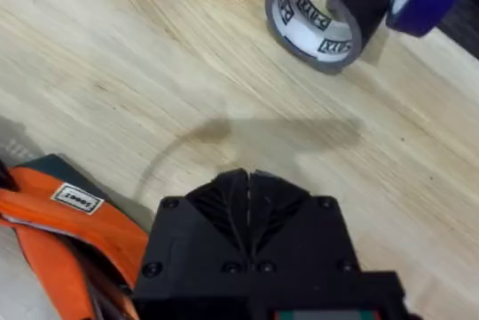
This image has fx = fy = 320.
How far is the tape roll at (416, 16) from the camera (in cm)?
22.5
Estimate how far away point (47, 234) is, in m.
0.251
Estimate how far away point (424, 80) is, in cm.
35.4
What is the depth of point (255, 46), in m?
0.335
